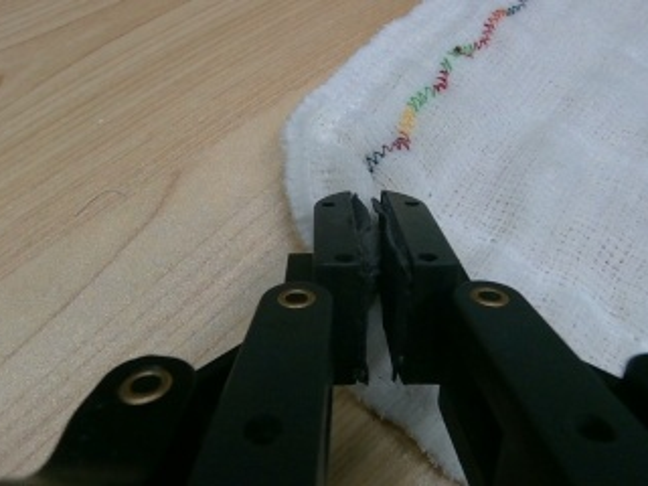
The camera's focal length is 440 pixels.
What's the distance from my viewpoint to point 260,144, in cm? 12.7 centimeters
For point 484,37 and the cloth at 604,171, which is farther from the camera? point 484,37
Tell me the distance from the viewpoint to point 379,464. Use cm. 9.2 centimeters
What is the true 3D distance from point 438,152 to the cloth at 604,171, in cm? 5.2 centimeters
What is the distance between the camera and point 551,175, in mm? 129 millimeters
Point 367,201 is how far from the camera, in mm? 107 millimeters
